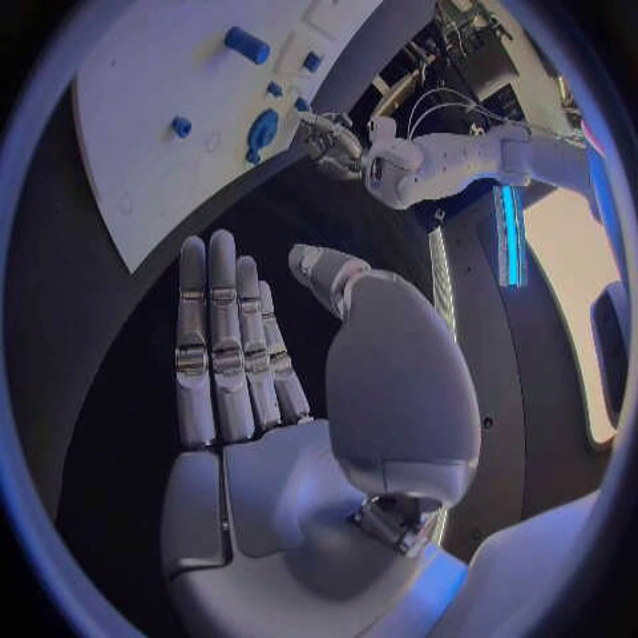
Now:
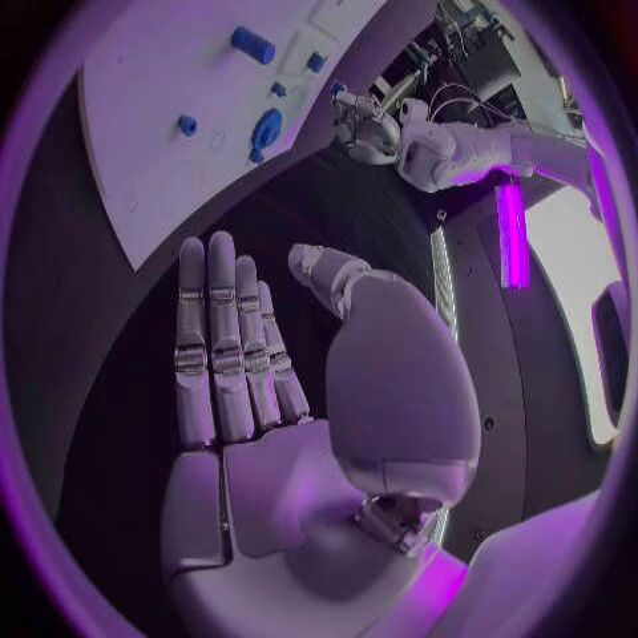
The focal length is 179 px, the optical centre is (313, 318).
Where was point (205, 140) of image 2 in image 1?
[200, 141]
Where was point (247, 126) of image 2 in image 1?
[243, 127]
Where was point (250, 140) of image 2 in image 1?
[246, 140]
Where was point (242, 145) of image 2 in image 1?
[238, 146]
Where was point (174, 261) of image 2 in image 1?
[172, 261]
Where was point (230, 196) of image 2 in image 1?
[227, 196]
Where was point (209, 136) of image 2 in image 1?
[204, 137]
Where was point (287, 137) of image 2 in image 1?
[284, 137]
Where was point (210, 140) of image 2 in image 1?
[206, 141]
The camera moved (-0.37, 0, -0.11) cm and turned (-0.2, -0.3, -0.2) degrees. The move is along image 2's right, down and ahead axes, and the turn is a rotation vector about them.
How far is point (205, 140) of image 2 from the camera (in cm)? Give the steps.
Same point in image 1: (200, 141)
Lens distortion: too large to triangulate
Estimated depth ≈ 13.6 cm
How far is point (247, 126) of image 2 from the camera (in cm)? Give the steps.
Same point in image 1: (243, 127)
Lens distortion: too large to triangulate
Estimated depth ≈ 17.9 cm
